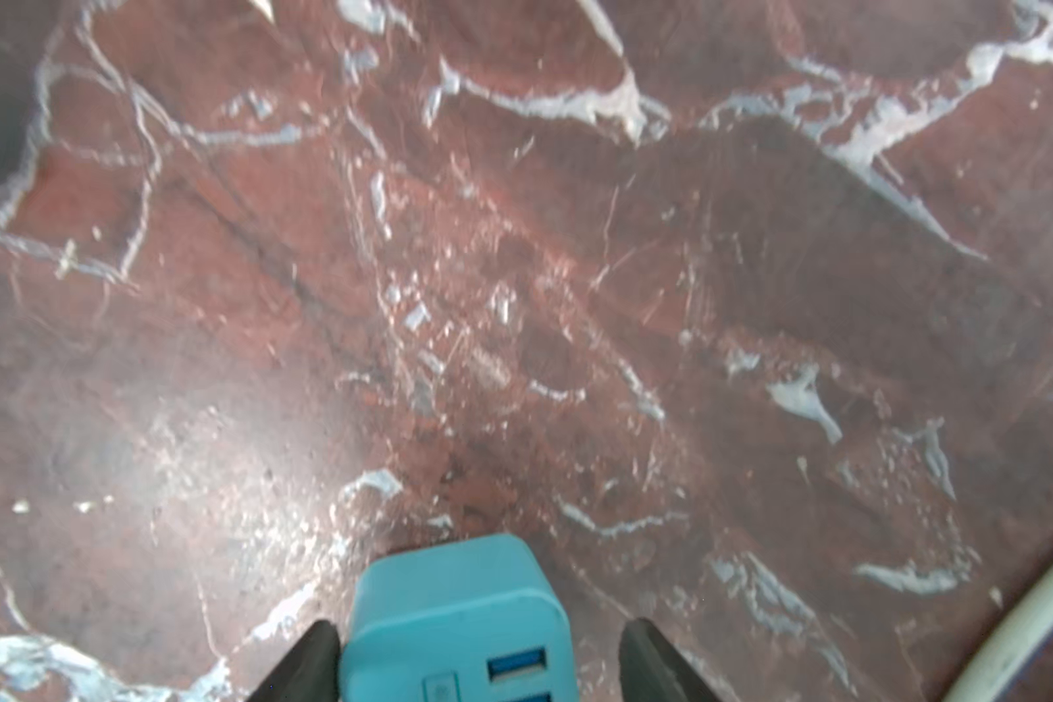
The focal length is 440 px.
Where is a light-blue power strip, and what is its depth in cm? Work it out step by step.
Pixel: (440, 698)
Endpoints: (340, 688), (573, 658)
Size in the image = sqrt((573 - 340)^2 + (688 - 658)^2) = 235 px
True size ≈ 4.6 cm
Depth = focal length * true size / size in the image = 440 * 4.6 / 235 = 8.6 cm
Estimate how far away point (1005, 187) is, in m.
0.129
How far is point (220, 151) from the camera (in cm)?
11.5
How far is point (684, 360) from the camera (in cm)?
12.6
